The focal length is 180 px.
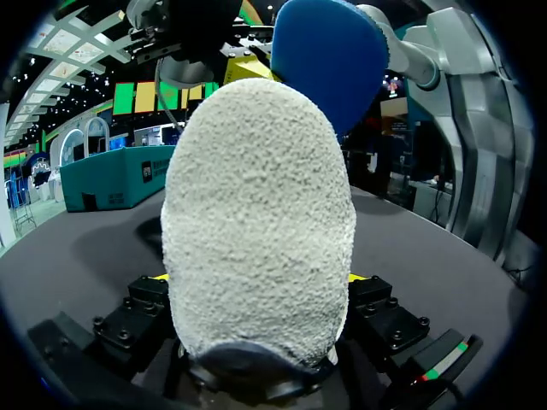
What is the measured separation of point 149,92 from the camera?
355.7 centimetres

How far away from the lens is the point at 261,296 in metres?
0.046

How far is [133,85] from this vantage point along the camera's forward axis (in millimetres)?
3307

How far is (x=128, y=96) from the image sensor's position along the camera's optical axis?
11.037 feet

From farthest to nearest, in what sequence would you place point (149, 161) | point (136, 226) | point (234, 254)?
point (149, 161)
point (136, 226)
point (234, 254)

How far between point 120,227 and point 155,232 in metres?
0.092

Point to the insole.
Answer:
(329, 60)

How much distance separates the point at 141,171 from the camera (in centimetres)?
37.8

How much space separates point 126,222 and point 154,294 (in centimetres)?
29.5

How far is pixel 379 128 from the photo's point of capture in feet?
8.580

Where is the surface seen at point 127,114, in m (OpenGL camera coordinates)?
(-3.974, 2.572, -3.562)

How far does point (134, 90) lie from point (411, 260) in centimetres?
608.0

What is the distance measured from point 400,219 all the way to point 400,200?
208.9 cm

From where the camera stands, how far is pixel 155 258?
0.573 feet

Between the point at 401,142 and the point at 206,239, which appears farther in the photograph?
the point at 401,142

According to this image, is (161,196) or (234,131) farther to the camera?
(161,196)

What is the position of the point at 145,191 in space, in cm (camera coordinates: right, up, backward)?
(-32.1, 3.2, -40.5)

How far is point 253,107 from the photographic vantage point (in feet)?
0.165
